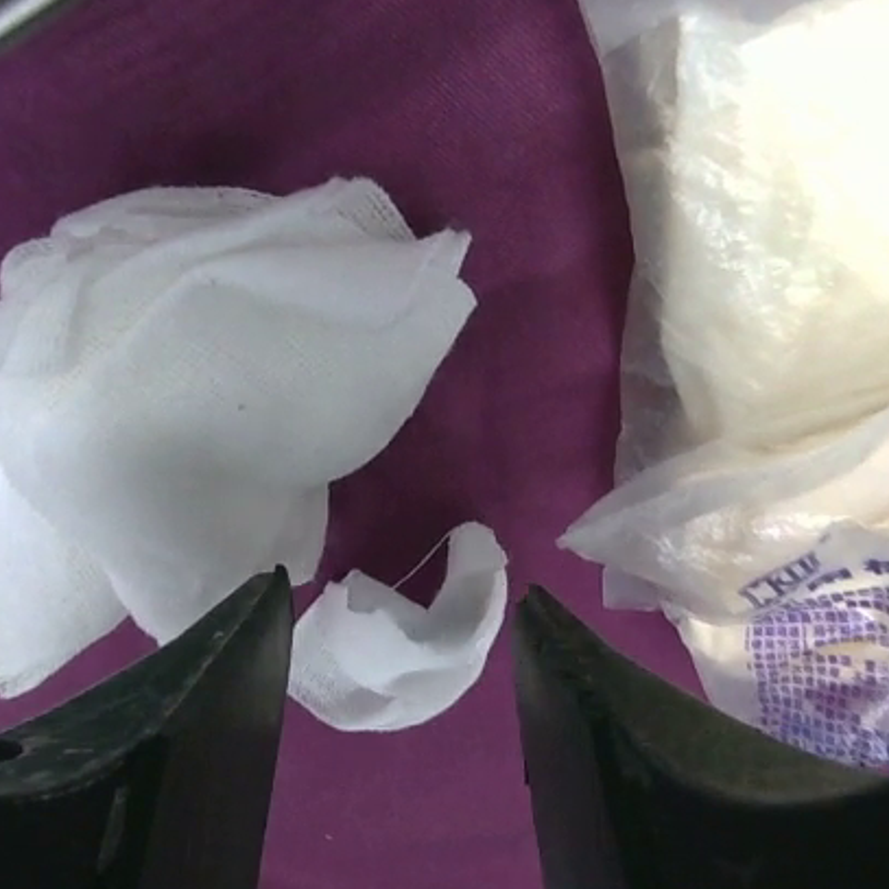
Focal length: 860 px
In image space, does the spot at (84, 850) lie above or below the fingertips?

below

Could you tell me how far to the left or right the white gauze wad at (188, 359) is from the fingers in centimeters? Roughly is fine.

left 3

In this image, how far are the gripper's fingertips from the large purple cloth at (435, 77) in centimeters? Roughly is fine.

8

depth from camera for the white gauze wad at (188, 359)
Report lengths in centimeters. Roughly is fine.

11

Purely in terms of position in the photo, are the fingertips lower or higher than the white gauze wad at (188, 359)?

lower

